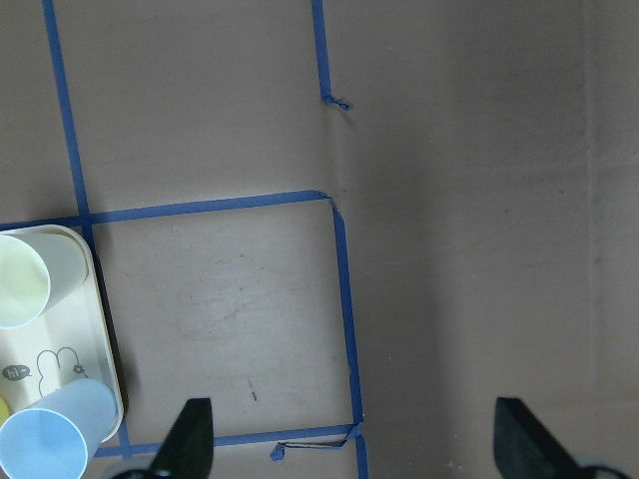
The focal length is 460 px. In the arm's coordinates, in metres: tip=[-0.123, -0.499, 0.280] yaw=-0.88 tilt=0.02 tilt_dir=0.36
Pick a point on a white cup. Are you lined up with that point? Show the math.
White cup: at (45, 261)
Where the gripper would land: (335, 272)
Offset right in the picture: about -0.234 m
Offset up in the picture: about 0.025 m
Picture right, in the arm's axes = (cos(yaw), sin(yaw)) = (cos(-0.88), sin(-0.88)) = (0.637, -0.771)
Picture up, in the arm's axes = (-sin(yaw), cos(yaw)) = (0.771, 0.637)
Move = offset right * picture right + offset up * picture up = -0.234 * (0.637, -0.771) + 0.025 * (0.771, 0.637) = (-0.130, 0.196) m
New position = tip + move = (-0.123, -0.499) + (-0.130, 0.196) = (-0.253, -0.303) m
Length of the move = sqrt((-0.130)^2 + 0.196^2) = 0.235 m
Lined up (within 0.02 m)? 0.235 >= 0.02, so no
